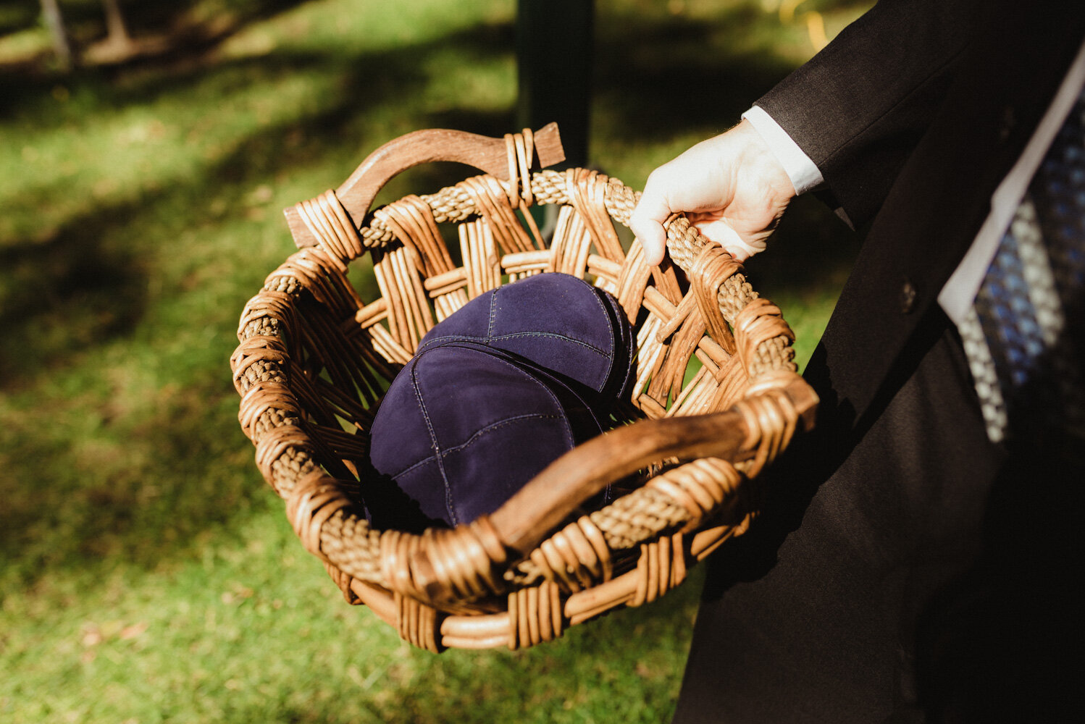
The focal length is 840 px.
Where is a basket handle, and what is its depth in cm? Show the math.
Location: (629, 460)
Opposite edges: (489, 518), (812, 388)
Apparent span = √((812 - 489)² + (518 - 388)²) = 348 px
Physical span ≈ 20.0 cm
Distance = focal length × physical span / apparent span = 840 × 20.0 / 348 = 48.3 cm
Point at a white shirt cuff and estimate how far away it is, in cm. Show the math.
Location: (786, 150)
Opposite edges: (751, 107), (815, 187)
Apparent span = √((815 - 751)² + (187 - 107)²) = 102 px
Physical span ≈ 8.2 cm
Distance = focal length × physical span / apparent span = 840 × 8.2 / 102 = 67.5 cm
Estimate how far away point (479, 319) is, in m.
0.760
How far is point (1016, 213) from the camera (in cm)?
51.8
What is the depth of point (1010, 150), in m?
0.501
